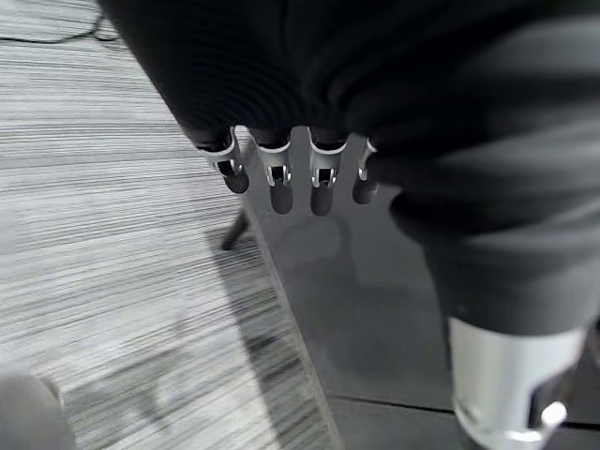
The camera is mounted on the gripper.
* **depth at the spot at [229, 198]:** 706 millimeters
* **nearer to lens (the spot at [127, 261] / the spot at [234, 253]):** The spot at [127, 261]
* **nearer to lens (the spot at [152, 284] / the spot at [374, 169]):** The spot at [374, 169]
